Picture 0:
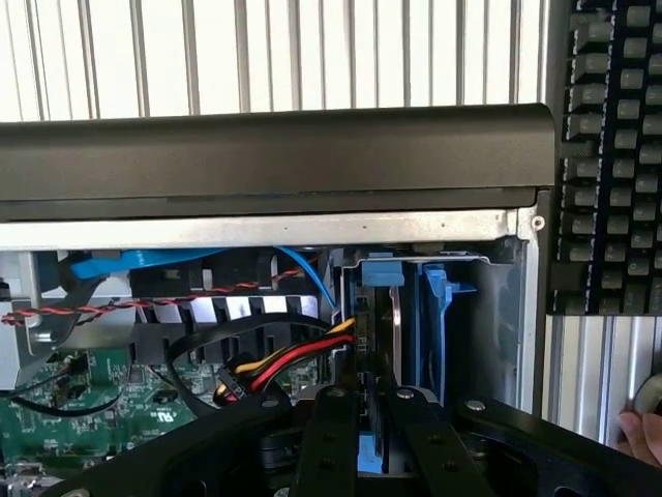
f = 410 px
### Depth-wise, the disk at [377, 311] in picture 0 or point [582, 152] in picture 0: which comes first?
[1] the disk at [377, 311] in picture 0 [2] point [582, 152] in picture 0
[1] the disk at [377, 311] in picture 0

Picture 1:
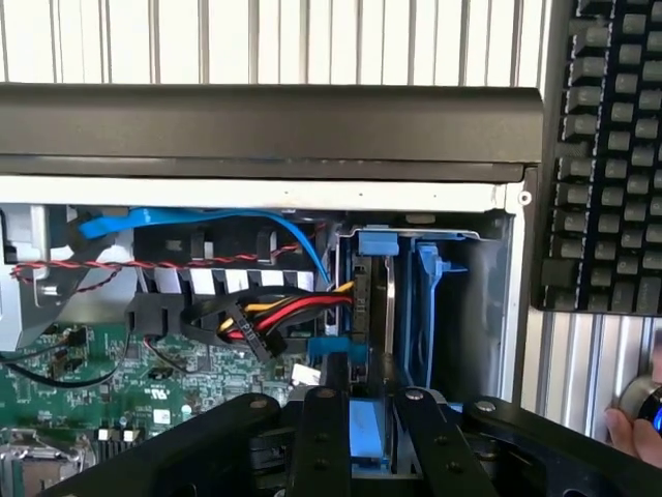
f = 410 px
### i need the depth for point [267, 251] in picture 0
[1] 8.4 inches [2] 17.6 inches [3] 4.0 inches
[1] 8.4 inches

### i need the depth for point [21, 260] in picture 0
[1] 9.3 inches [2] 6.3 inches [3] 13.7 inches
[2] 6.3 inches

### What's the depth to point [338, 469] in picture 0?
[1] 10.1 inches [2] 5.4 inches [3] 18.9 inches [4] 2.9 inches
[4] 2.9 inches

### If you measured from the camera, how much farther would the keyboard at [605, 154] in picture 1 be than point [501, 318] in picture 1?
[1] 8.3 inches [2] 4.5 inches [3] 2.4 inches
[2] 4.5 inches

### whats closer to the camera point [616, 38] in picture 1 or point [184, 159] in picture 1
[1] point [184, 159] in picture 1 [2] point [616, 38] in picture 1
[1] point [184, 159] in picture 1

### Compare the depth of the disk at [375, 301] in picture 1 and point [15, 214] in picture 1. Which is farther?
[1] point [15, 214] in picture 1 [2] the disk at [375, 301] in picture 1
[1] point [15, 214] in picture 1

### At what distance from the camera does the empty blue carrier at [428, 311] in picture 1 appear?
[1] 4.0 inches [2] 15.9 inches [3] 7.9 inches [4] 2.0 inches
[3] 7.9 inches

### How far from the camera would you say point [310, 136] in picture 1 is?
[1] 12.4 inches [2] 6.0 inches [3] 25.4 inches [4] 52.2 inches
[2] 6.0 inches

